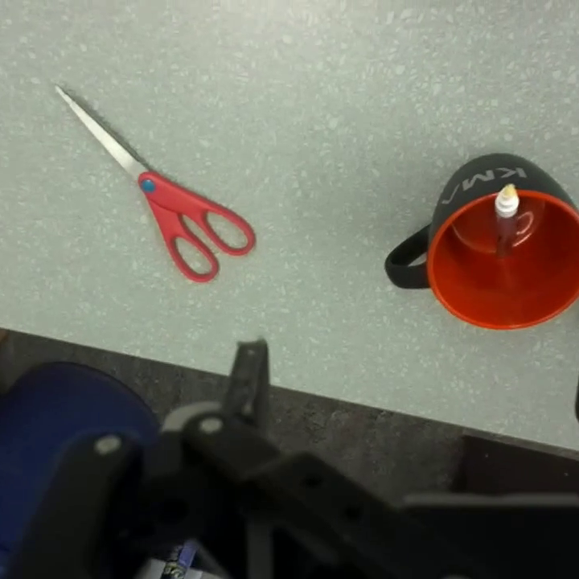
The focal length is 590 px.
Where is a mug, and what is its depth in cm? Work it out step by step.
Pixel: (511, 290)
Endpoints: (437, 202), (566, 307)
Apparent span = √((566 - 437)² + (307 - 202)²) = 166 px
Physical span ≈ 9.5 cm
Distance = focal length × physical span / apparent span = 590 × 9.5 / 166 = 33.8 cm
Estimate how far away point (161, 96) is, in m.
0.403
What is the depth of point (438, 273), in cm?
35.3
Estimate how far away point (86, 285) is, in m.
0.503
